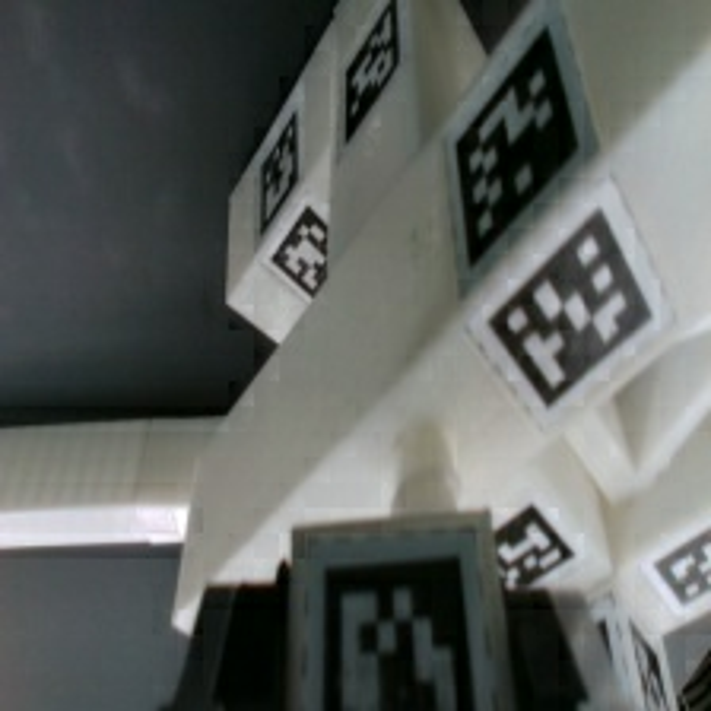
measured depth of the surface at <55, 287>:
225 mm.
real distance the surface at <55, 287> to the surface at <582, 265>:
224 mm.
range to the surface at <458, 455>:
103 mm.
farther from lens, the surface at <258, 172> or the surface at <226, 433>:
The surface at <258, 172>.
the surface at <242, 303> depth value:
181 mm.
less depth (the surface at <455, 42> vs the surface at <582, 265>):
The surface at <582, 265>.
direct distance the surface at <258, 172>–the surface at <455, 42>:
76 mm.
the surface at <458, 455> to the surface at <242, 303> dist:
103 mm.
